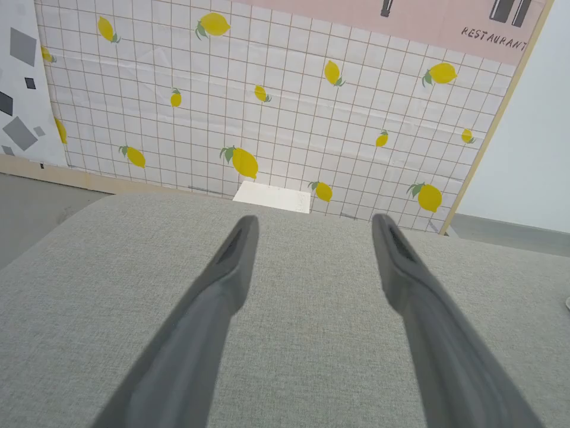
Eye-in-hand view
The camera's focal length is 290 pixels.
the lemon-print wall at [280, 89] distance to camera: 31 in
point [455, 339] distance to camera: 3 in
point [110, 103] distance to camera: 33 in
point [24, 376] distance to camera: 8 in
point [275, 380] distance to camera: 8 in
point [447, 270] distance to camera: 13 in
